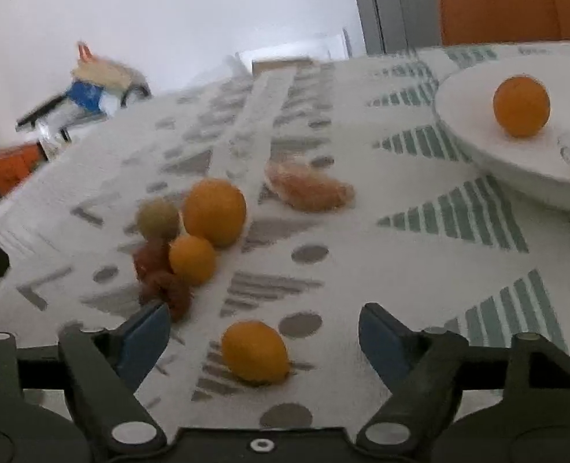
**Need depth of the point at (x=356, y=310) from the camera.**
182 millimeters

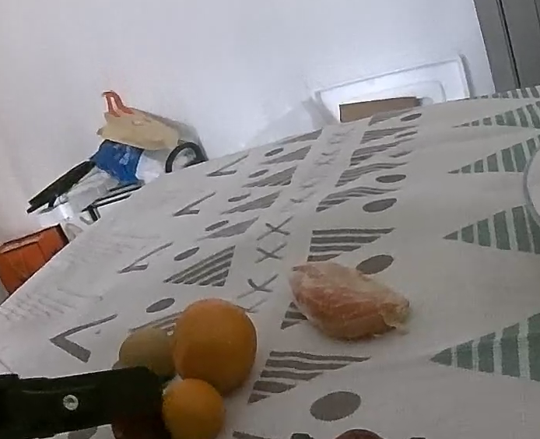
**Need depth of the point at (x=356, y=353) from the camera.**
219 millimeters

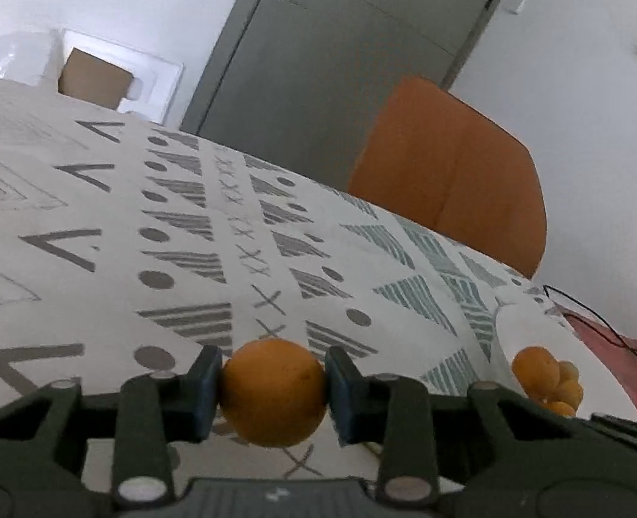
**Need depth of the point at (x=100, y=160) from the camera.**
291 millimeters

